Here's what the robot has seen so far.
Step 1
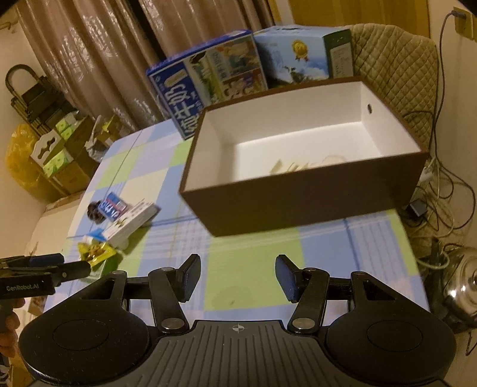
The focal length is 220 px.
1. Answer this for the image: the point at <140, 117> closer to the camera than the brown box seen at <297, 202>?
no
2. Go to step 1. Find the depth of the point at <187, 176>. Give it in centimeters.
~31.6 cm
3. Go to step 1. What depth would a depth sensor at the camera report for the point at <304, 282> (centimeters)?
~9.6 cm
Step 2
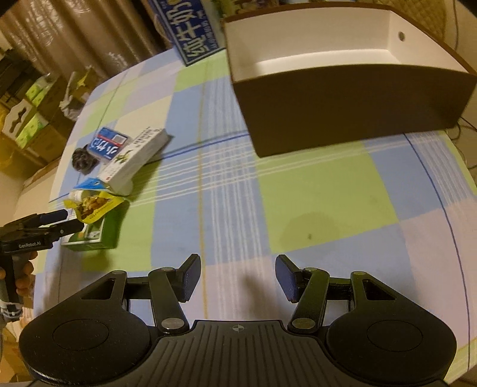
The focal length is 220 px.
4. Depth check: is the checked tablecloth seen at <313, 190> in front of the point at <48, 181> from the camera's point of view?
yes
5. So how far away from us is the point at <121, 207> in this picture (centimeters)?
~31.3 cm
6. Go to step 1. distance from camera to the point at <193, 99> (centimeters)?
~52.2 cm
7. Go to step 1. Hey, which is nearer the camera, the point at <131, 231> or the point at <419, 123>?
the point at <131, 231>
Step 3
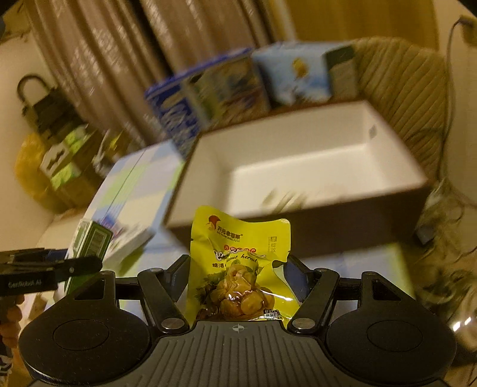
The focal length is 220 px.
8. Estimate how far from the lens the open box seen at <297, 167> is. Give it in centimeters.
~43.9 cm
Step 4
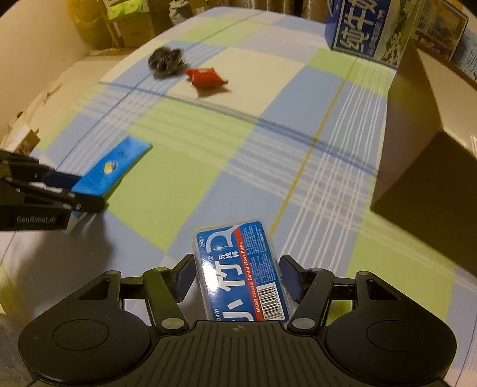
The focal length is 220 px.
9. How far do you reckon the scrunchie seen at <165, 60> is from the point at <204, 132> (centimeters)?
~15.8 cm
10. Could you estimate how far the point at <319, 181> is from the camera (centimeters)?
~21.0 cm
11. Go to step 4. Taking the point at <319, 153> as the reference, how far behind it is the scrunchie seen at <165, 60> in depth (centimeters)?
~5.0 cm
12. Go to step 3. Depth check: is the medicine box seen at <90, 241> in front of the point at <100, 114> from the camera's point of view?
yes
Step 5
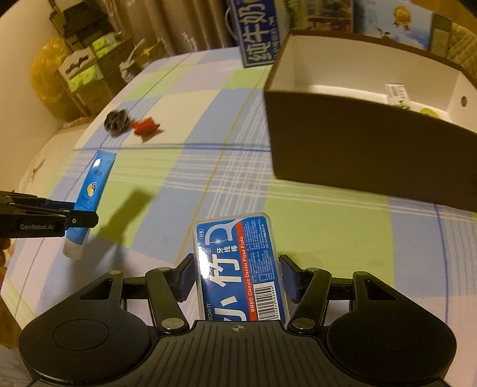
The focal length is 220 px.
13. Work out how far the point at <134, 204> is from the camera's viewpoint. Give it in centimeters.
~28.9 cm
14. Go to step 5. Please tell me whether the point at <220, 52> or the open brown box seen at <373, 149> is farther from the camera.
the point at <220, 52>
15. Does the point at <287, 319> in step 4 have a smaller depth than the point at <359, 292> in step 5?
no
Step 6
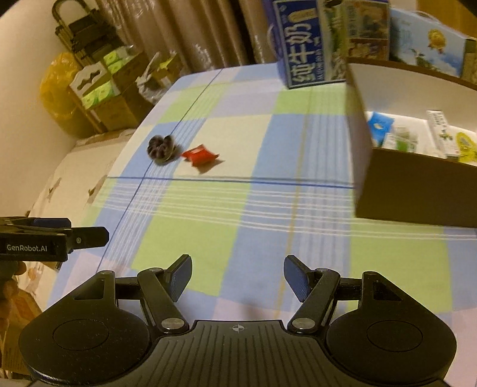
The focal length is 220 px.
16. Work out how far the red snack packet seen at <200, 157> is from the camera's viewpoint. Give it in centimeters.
~35.9 cm
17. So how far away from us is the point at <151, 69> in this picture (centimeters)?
~98.7 cm
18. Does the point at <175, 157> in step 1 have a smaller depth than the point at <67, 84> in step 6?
yes
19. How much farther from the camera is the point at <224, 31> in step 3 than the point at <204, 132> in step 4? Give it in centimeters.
87.1 cm
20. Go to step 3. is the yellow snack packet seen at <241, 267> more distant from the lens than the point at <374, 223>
no
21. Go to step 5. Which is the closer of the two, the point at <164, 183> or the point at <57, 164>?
the point at <164, 183>
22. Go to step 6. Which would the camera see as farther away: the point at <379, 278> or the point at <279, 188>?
the point at <279, 188>
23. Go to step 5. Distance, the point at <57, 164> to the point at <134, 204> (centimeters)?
~115.4 cm
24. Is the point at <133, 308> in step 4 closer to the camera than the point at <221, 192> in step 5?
yes
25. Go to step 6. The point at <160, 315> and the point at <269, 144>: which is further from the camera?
the point at <269, 144>
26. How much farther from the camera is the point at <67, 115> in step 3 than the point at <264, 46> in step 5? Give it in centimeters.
110.2 cm
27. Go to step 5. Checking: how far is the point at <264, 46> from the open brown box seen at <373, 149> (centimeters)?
~38.3 cm
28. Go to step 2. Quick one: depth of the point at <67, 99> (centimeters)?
~82.9 cm
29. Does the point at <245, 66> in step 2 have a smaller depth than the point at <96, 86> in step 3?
yes
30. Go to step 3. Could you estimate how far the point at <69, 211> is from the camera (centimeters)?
~135.6 cm
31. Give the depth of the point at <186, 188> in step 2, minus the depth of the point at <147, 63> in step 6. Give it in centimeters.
-82.2 cm
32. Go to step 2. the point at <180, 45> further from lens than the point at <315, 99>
yes
